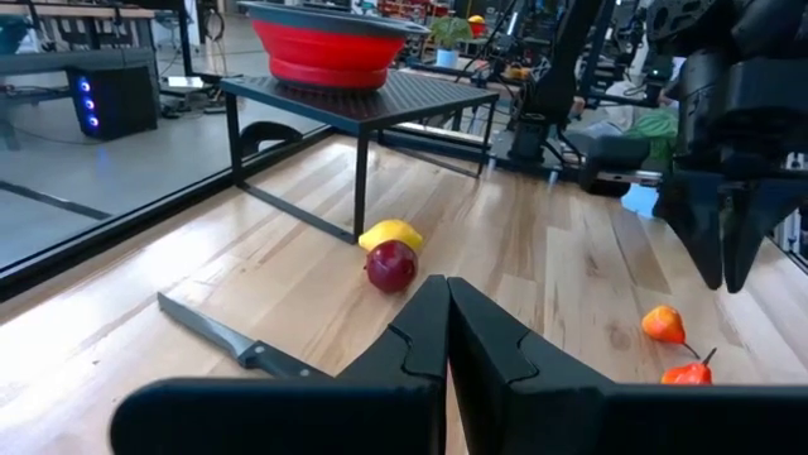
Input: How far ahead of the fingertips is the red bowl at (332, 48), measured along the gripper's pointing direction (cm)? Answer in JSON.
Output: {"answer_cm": 36.5}
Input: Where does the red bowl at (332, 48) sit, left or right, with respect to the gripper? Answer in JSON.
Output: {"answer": "left"}
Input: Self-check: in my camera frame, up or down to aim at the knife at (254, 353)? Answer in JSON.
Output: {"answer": "down"}
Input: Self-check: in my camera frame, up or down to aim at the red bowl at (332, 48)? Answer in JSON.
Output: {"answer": "up"}
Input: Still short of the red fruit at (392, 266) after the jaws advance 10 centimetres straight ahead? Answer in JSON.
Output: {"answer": true}
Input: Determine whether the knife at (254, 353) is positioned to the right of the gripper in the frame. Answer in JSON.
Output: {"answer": false}
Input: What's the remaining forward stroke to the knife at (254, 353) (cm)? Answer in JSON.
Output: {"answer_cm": 14.4}
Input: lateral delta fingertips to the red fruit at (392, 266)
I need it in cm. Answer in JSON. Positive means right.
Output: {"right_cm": -2.4}
